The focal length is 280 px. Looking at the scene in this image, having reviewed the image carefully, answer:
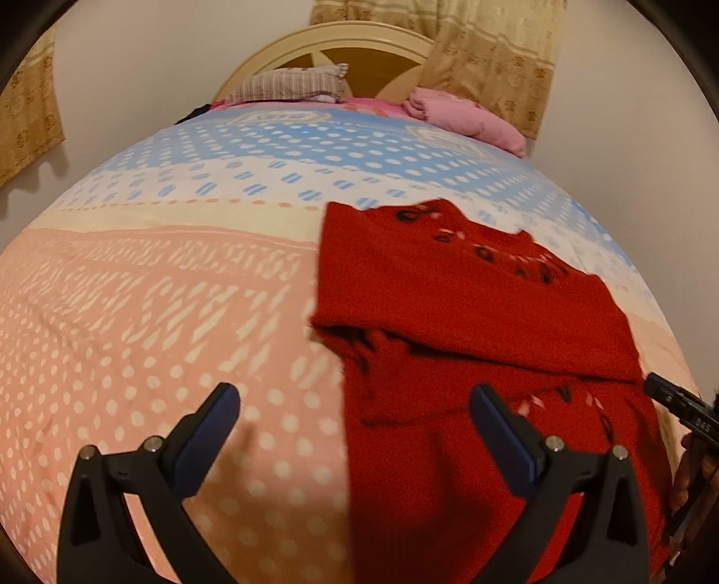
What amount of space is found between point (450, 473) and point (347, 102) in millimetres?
1530

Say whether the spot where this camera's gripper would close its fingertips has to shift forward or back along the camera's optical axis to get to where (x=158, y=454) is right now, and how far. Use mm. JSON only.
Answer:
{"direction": "back", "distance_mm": 73}

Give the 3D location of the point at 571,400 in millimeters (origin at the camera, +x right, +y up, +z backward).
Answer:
(180, -75, -164)

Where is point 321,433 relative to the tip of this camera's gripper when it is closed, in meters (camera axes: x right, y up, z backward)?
(-0.016, -0.035, -0.012)

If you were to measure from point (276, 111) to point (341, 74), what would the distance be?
27.16 inches

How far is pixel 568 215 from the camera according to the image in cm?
51.8

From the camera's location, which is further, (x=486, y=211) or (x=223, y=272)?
(x=486, y=211)

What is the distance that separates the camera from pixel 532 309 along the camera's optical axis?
0.217 m

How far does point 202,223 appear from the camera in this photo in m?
0.260

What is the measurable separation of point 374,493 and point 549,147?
207.0 cm

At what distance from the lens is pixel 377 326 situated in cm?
16.4

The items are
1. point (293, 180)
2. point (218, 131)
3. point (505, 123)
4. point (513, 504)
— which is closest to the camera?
point (513, 504)

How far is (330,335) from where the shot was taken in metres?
0.177

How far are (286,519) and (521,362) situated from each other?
17.8 cm

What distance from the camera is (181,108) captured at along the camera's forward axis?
1256 mm

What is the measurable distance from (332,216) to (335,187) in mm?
108

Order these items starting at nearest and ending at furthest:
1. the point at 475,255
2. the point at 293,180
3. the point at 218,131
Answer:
1. the point at 475,255
2. the point at 293,180
3. the point at 218,131

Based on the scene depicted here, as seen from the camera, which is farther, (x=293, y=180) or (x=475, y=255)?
(x=293, y=180)

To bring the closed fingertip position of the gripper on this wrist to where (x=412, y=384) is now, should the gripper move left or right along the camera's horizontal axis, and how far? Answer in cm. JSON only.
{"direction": "right", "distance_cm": 3.7}

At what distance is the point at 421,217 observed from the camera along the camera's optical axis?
300mm

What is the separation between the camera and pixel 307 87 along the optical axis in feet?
3.391

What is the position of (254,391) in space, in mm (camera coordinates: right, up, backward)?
(-58, -50, -155)

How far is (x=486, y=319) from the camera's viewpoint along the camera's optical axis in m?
0.194

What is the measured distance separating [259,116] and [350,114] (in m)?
0.326

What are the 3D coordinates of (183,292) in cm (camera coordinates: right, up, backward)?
(-13.8, 1.3, -19.8)

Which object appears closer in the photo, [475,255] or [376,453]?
[376,453]

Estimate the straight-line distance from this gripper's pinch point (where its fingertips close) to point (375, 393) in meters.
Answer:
0.031
